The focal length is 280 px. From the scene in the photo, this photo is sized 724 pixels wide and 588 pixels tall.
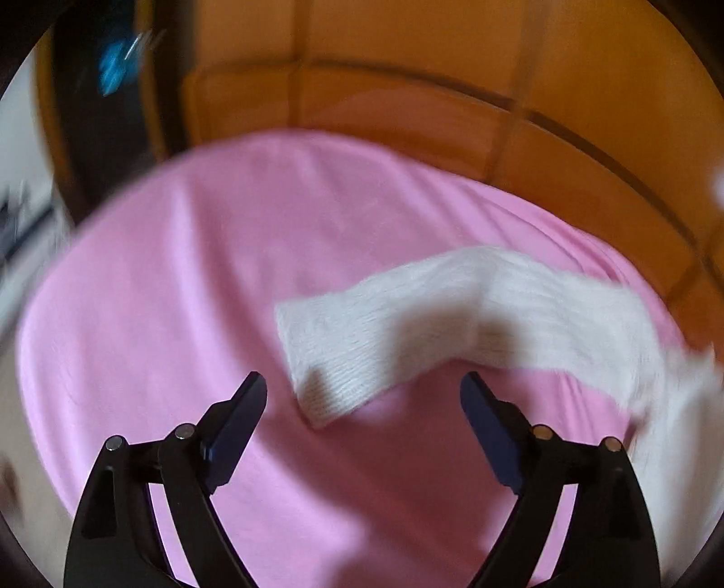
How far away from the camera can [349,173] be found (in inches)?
11.03

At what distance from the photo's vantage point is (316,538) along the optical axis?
0.318 feet

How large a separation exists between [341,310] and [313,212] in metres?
0.104

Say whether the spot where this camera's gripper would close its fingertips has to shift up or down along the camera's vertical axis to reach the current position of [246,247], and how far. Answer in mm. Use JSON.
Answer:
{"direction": "up", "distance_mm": 78}

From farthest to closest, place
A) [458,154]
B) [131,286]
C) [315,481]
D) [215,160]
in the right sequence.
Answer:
[458,154] > [215,160] > [131,286] > [315,481]

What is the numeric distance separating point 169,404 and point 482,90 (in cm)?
45.9

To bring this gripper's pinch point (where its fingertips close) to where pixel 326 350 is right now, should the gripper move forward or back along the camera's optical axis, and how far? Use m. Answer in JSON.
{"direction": "forward", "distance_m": 0.036}

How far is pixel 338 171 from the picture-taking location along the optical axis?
281 mm

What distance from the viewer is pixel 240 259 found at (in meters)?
0.199

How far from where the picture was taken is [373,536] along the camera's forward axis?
0.331 feet

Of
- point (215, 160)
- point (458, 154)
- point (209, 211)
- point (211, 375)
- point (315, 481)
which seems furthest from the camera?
point (458, 154)

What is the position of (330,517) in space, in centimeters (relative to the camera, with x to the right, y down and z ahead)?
(-1.4, 10.4, 10.5)

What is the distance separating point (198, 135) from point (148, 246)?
0.591 meters

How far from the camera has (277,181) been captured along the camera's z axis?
26.1 centimetres

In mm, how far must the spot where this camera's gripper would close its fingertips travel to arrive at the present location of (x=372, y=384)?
31

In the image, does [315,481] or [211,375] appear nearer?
[315,481]

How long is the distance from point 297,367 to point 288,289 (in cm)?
5.8

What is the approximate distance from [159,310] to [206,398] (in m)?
0.082

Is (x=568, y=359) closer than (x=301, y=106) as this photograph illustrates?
Yes

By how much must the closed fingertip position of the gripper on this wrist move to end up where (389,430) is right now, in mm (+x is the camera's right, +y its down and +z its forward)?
(17, 37, 14)

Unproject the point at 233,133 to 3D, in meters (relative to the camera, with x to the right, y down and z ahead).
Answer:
(-0.294, -0.394, 0.517)

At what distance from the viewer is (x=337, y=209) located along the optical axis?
0.244 meters

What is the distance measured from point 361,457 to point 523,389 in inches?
4.50

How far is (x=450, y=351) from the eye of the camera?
175 mm

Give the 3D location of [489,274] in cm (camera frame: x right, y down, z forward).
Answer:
(10.9, -2.3, 21.4)

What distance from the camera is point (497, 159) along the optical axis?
1.057 ft
